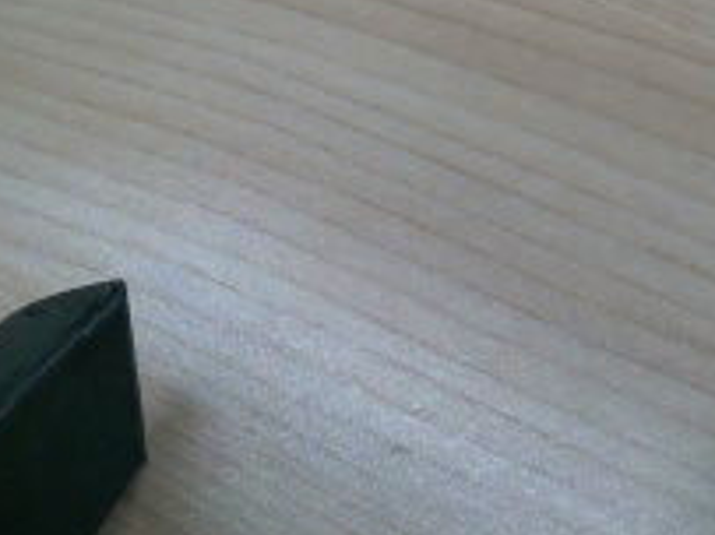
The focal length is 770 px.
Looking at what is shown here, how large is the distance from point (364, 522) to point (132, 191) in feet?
0.199

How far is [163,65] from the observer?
5.12 inches

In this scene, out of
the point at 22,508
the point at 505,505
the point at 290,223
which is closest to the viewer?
the point at 22,508

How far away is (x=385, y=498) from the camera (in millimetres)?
96

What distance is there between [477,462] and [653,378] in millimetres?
26

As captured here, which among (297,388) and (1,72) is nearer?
(297,388)

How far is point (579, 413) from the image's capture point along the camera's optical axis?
98mm

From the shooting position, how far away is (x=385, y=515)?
95 millimetres

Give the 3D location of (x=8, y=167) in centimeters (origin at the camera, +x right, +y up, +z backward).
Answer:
(-5.4, 1.6, -12.3)

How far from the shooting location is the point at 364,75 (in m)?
0.126

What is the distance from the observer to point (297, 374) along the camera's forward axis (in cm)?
10.4

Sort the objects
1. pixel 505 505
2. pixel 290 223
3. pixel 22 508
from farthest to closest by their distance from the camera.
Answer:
pixel 290 223 > pixel 505 505 > pixel 22 508

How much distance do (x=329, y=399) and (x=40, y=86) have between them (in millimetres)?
73

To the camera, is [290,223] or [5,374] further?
[290,223]

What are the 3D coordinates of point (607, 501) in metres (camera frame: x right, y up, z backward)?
(0.031, -0.029, -0.093)

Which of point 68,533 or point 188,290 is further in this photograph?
point 188,290

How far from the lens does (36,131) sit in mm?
126

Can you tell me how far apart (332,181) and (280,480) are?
4.5 cm

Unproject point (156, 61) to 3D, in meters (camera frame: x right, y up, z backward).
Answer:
(-0.033, 0.034, -0.130)

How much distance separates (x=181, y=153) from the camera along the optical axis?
0.122 m

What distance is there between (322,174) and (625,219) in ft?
0.150

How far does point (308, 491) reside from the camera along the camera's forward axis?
0.097m
